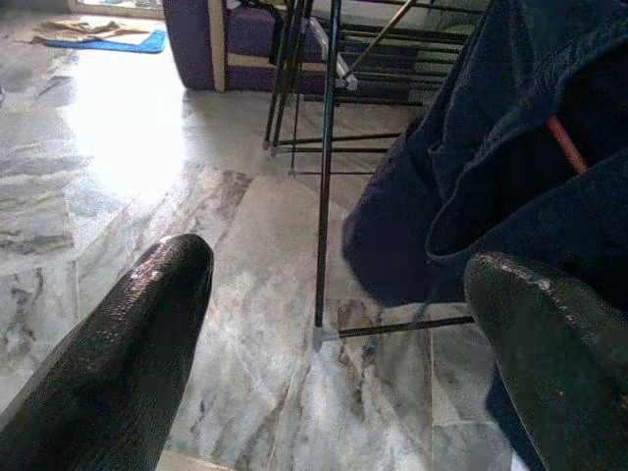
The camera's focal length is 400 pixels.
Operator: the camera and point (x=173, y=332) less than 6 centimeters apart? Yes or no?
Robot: no
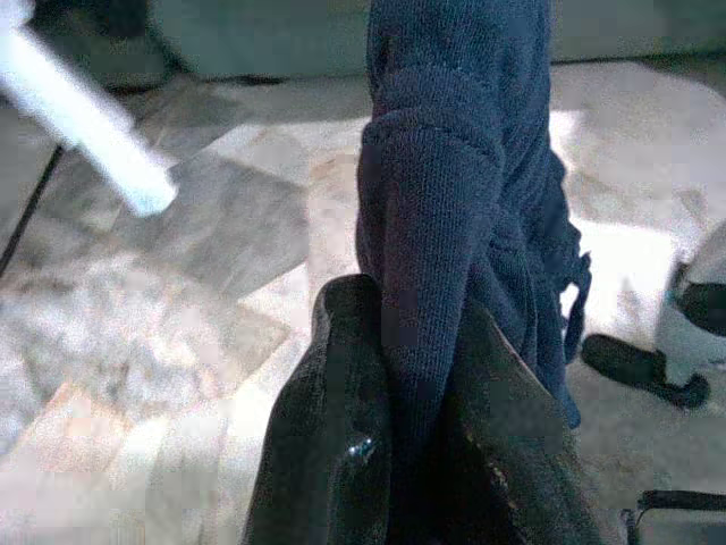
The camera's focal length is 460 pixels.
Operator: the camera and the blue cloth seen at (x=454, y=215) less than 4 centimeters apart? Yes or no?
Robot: no
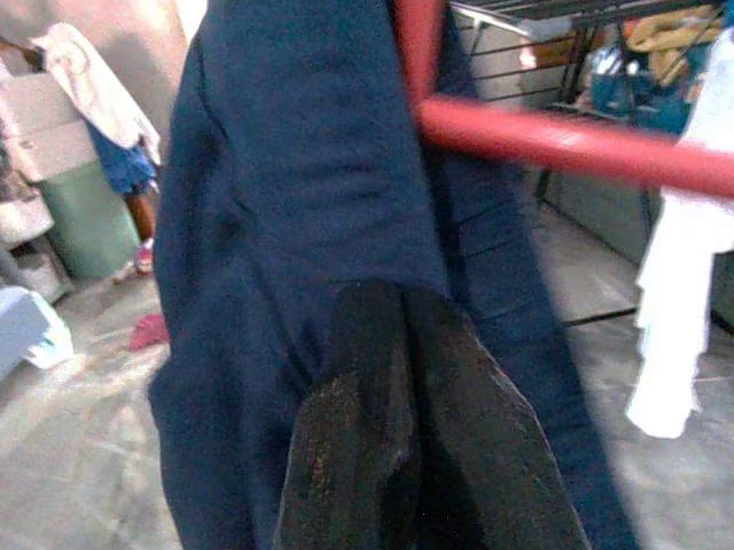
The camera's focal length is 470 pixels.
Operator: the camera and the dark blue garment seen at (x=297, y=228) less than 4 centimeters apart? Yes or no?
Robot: no
